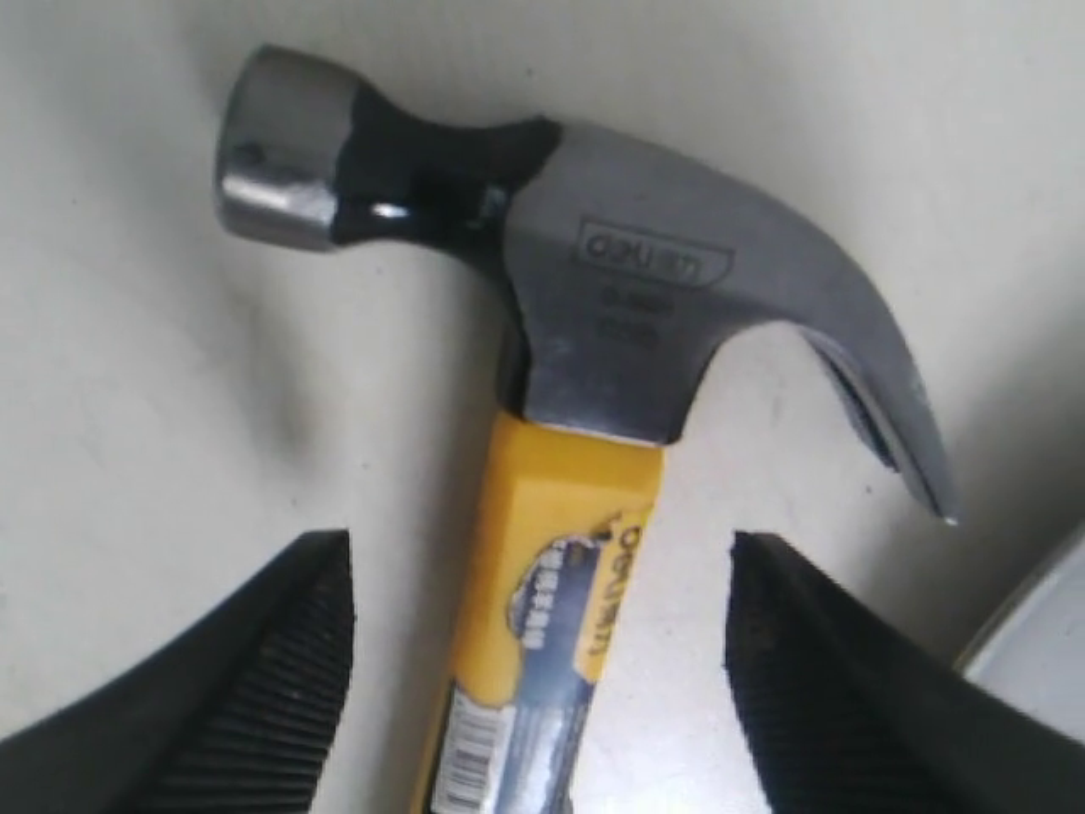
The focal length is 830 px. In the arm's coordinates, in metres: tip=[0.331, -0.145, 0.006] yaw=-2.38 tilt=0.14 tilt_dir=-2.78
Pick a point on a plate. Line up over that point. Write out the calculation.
Plate: at (1043, 636)
Spot straight below the gripper: (541, 549)
Gap right in the picture ≈ 0.094 m
Gap up in the picture ≈ -0.030 m
Picture right, in the arm's axes = (cos(yaw), sin(yaw)) = (cos(-2.38), sin(-2.38)) = (-0.724, -0.690)
Picture up, in the arm's axes = (-sin(yaw), cos(yaw)) = (0.690, -0.724)
Move = gap right × picture right + gap up × picture up = 0.094 × (-0.724, -0.690) + (-0.030) × (0.690, -0.724) = (-0.089, -0.043) m
Target = tip + move = (0.331, -0.145) + (-0.089, -0.043) = (0.242, -0.188) m
Distance to move = √((-0.089)² + (-0.043)²) = 0.099 m
Already lined up (within 0.02 m)? 0.099 ≥ 0.02, so no
